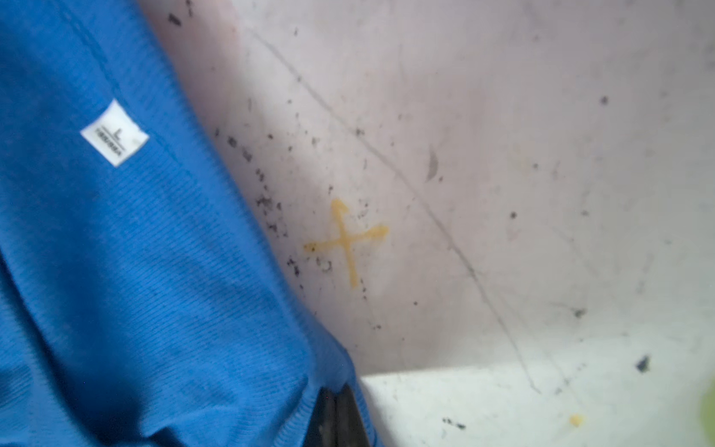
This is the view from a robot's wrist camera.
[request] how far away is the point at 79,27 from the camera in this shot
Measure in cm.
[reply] It's roughly 6.7 cm from the lens.
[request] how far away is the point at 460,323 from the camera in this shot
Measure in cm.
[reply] It's roughly 9.3 cm from the lens.
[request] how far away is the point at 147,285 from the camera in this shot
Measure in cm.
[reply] It's roughly 8.5 cm from the lens.
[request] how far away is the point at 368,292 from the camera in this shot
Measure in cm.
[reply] It's roughly 9.2 cm from the lens.
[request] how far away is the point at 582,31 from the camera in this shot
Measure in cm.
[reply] It's roughly 7.1 cm from the lens.
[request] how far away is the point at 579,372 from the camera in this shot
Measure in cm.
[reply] It's roughly 9.5 cm from the lens.
